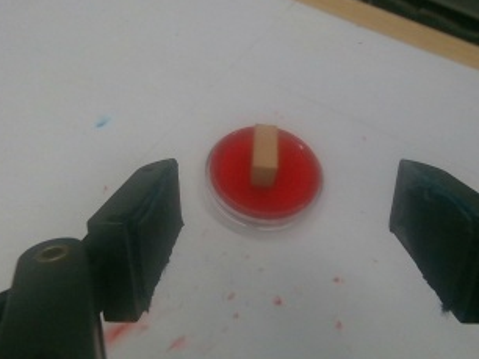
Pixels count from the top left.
What length does the block near (265,154) have?
4.0 cm
How far is it from the block near (265,154) over to the dish near (265,204)?
3.1 cm
How much jaw opening does the block near (265,154) require?
1.5 cm
